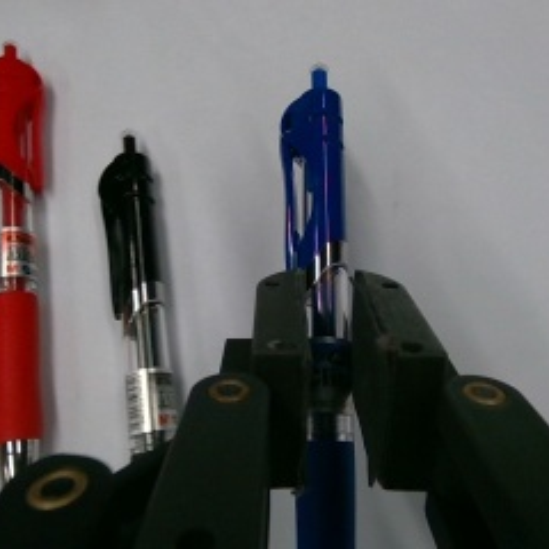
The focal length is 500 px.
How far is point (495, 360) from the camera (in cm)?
13.5
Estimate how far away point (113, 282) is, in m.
0.137
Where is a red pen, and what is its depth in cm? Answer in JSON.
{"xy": [14, 172], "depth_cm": 14.7}
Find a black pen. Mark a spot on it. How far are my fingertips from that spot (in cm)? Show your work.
Where the fingertips would meet: at (315, 303), depth: about 11.2 cm
Black pen: at (131, 229), depth: about 14.0 cm
Forward = object depth - fingertip depth = 14.0 - 11.2 = 2.8 cm
Right of the fingertips: about -5.0 cm
Down from the fingertips: about -1.9 cm
Distance = sqrt(forward^2 + right^2 + down^2) = sqrt(2.8^2 + (-5.0)^2 + (-1.9)^2) = 6.0 cm
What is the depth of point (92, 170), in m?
0.158
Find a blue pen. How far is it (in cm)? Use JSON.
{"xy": [314, 172], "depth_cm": 10.5}
